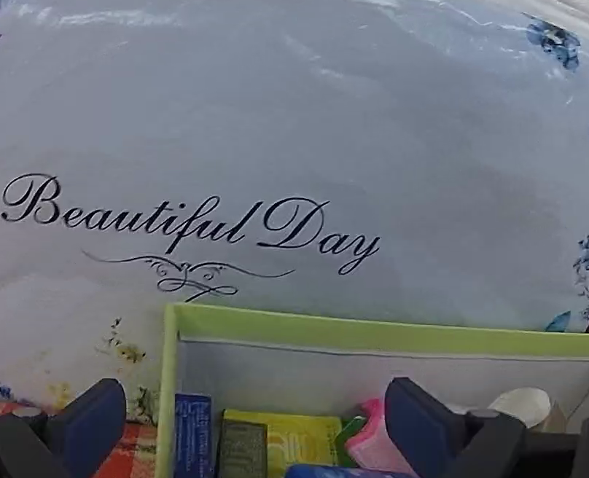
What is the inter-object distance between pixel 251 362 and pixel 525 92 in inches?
7.10

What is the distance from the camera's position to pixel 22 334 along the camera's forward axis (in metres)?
0.257

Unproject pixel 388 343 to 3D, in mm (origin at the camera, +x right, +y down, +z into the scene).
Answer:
(47, 51, 262)

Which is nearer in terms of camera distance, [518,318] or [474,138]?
[474,138]

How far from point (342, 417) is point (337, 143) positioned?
153mm

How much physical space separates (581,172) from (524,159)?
1.42 inches

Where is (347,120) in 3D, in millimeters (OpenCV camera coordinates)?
(22, -48, 216)

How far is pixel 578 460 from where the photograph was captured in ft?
0.247

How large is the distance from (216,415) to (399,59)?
19.7 centimetres

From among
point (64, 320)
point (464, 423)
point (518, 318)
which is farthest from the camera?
point (518, 318)

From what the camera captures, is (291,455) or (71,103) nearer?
(71,103)

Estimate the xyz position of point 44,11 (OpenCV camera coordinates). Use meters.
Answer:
(-0.094, -0.088, 0.179)

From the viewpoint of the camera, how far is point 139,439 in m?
0.274

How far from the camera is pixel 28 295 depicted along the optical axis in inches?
9.57

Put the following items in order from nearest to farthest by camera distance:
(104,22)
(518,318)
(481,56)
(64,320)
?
1. (104,22)
2. (481,56)
3. (64,320)
4. (518,318)

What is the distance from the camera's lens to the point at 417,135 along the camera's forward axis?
223 millimetres

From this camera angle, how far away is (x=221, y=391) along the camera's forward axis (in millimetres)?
267

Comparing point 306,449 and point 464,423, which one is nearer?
point 464,423

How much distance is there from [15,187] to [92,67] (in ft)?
0.214

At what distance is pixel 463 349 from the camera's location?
10.65 inches

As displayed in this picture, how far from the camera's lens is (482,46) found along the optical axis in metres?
0.206

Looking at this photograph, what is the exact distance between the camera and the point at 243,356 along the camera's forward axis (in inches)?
10.10
